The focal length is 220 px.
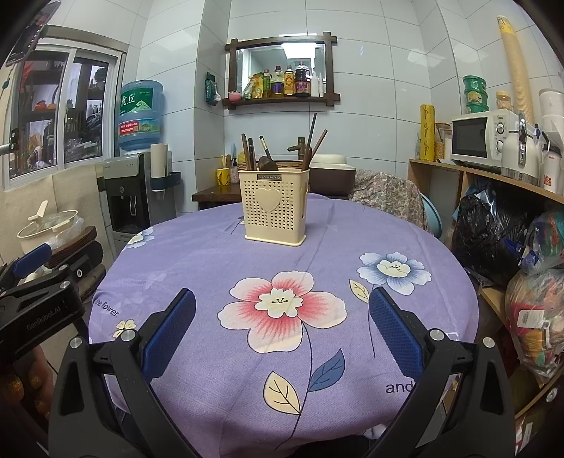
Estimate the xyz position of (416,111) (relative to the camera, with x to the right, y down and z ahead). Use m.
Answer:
(0.913, -0.794, 1.118)

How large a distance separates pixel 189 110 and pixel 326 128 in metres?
0.84

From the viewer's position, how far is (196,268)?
363mm

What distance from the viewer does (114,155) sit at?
95.6 cm

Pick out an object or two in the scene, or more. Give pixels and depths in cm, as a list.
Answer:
- cream perforated holder (273, 208): 44.0 cm
- round table (212, 254): 41.5 cm

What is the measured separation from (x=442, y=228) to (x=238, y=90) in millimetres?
1620

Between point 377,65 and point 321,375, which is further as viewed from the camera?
point 377,65

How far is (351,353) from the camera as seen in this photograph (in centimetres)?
19.4

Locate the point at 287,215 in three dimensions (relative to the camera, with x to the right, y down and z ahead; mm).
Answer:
(11, -25, 437)

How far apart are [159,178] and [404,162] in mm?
1472

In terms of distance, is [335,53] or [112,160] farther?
[335,53]

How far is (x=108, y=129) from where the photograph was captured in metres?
0.87

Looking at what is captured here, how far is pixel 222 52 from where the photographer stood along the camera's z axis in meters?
1.11

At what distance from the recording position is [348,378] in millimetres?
163

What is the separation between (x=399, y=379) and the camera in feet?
0.49

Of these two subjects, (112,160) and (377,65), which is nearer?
(112,160)

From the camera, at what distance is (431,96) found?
1.03 metres

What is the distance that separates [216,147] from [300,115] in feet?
1.91
